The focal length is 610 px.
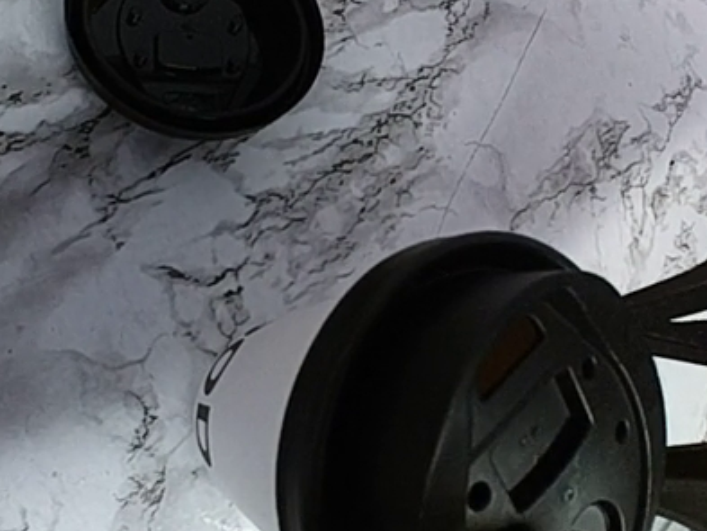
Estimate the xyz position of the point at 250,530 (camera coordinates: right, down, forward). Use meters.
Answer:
(-0.034, 0.089, 0.190)

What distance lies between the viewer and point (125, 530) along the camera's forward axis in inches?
6.67

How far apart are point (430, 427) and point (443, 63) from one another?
0.214m

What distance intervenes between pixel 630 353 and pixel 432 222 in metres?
0.143

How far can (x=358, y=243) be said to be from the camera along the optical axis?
227 mm

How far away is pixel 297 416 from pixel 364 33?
0.195 m

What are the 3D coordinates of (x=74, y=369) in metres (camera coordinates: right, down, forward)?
(-0.084, 0.032, 0.169)

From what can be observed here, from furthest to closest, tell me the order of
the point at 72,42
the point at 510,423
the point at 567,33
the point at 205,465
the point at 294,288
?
1. the point at 567,33
2. the point at 294,288
3. the point at 205,465
4. the point at 72,42
5. the point at 510,423

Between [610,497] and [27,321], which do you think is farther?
[27,321]

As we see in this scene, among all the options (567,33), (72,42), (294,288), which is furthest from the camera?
(567,33)

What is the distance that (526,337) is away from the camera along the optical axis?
96mm

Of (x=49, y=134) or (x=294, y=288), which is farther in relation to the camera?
(x=294, y=288)

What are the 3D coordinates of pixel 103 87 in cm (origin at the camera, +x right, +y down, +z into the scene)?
(-7.2, -5.1, 16.0)

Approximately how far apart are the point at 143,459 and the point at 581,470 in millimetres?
133

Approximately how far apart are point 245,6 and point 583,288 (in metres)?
0.169

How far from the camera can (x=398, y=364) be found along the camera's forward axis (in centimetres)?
9.2

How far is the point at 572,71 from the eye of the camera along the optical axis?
31.5 centimetres

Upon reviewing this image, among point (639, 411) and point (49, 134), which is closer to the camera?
point (639, 411)

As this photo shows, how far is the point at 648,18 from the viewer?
380 mm

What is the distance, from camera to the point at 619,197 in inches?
12.59

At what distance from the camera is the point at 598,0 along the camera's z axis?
1.134 feet

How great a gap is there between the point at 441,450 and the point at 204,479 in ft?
0.416

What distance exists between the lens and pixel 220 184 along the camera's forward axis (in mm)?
202
